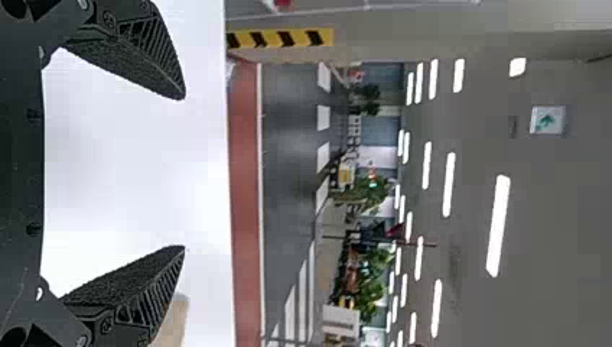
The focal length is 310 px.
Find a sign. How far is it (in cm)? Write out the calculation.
Pixel: (547, 116)
Endpoints: (547, 107), (547, 133)
Size in pixels = 133 − 107 = 26 px
Actual size ≈ 21.6 cm
Depth = focal length × actual size / size in pixels = 310 × 21.6 / 26 = 257.5 cm
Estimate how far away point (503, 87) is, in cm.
391.1
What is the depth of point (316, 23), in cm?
194.7
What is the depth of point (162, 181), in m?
0.386
